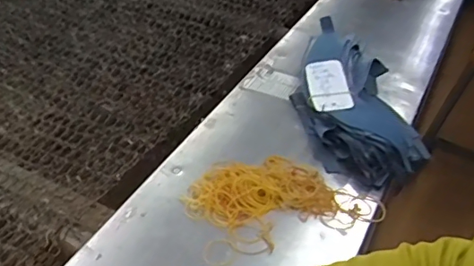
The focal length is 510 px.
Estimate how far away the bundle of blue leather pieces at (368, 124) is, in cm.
73.3
